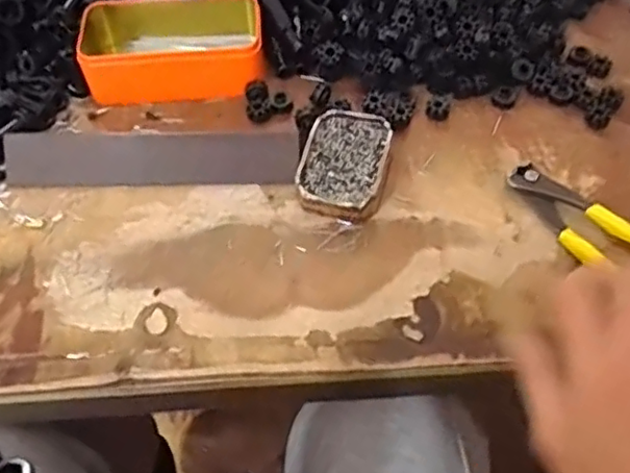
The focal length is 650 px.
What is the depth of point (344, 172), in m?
0.475
